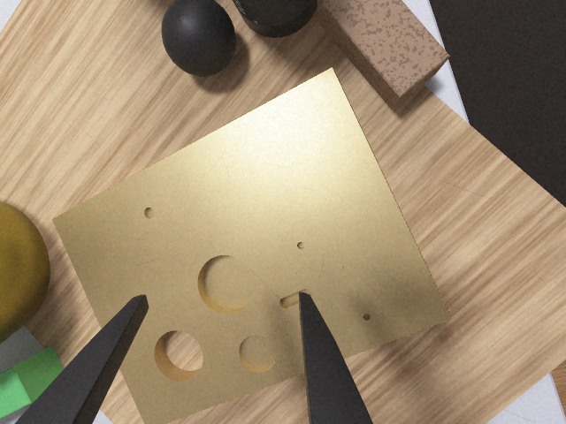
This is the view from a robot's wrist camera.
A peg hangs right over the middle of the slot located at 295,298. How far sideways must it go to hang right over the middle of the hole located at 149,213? About 11.1 centimeters
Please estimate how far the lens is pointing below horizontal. About 80°
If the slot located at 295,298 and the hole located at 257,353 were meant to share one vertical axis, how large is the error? About 4.5 centimeters
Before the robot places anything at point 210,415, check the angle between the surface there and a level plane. About 0°
